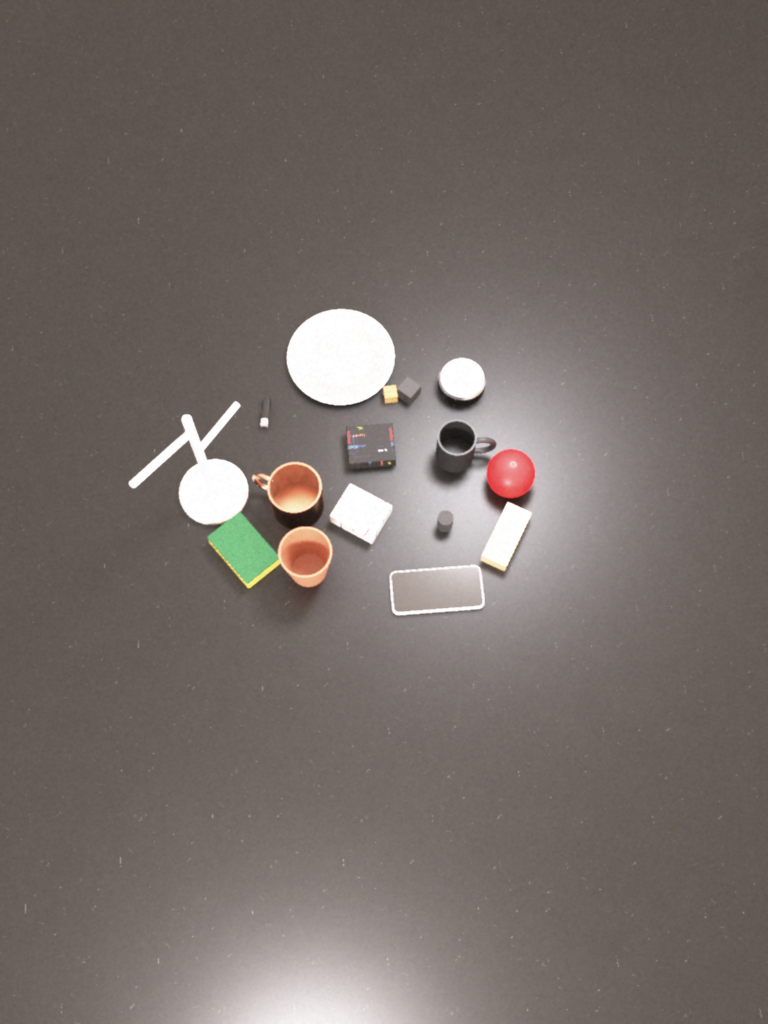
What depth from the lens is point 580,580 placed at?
192.3 centimetres

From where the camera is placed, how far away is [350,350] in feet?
6.803

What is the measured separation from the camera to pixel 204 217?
2180 mm

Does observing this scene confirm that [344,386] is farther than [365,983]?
Yes

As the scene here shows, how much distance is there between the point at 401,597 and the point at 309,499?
239mm

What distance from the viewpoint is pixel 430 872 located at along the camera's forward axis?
5.761 ft

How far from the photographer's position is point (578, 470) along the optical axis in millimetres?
1995

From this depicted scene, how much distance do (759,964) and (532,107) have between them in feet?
5.318

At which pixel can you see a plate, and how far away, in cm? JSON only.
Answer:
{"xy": [340, 357], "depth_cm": 206.8}

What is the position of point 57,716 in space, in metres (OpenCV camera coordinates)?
(-0.531, 0.332, 1.840)

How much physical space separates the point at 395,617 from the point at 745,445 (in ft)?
2.293

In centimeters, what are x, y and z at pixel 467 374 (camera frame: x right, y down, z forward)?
(14.9, -24.6, 202.2)

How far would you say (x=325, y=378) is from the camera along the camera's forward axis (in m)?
2.053

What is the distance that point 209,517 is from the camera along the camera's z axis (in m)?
1.947

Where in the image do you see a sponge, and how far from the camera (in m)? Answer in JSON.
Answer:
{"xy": [244, 549], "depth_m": 1.912}

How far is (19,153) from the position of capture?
223.1 centimetres

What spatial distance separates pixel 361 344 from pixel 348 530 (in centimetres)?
36.4

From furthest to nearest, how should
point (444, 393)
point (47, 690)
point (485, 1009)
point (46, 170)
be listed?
point (46, 170) > point (444, 393) > point (47, 690) > point (485, 1009)

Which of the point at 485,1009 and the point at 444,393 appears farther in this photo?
the point at 444,393
